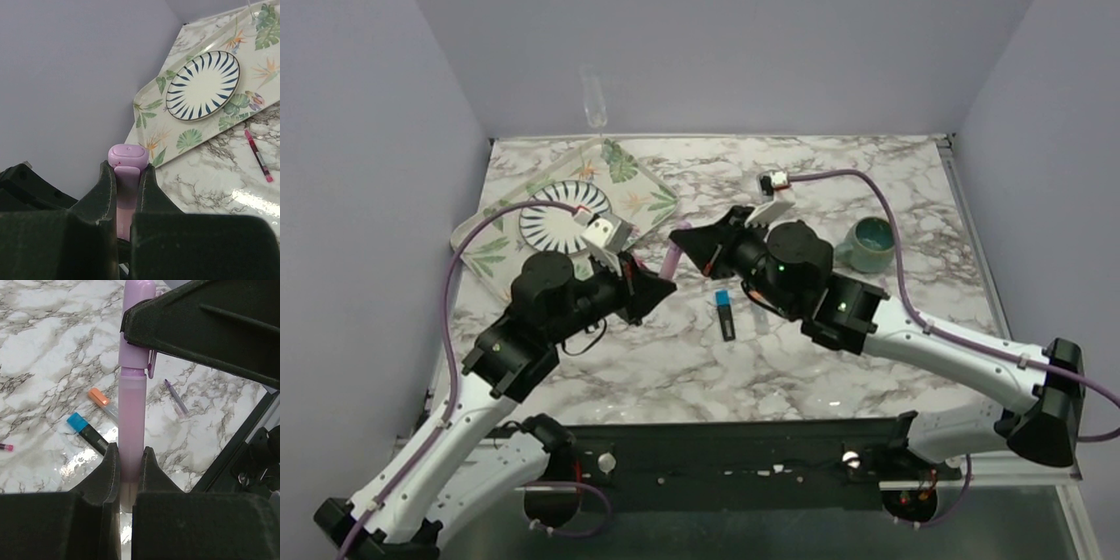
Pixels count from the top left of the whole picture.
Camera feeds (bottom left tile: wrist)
How far off is the pink-purple marker at (132, 414) from whoever took this picture?
Answer:
Approximately 0.117m
How far off is the spot at pixel (78, 471) from whoever took this picture?
Answer:
Approximately 0.397m
How far off is the light purple cap at (133, 353) from whoever took this picture?
Answer:
Approximately 0.109m
How far off is the spot at pixel (115, 353) from whoever took this picture?
Answer:
Approximately 0.543m
How far off is the spot at pixel (90, 387) from whoever took this picture?
Answer:
Approximately 0.478m
How far off is the spot at pixel (33, 296) from whoever took this picture?
Answer:
Approximately 0.526m
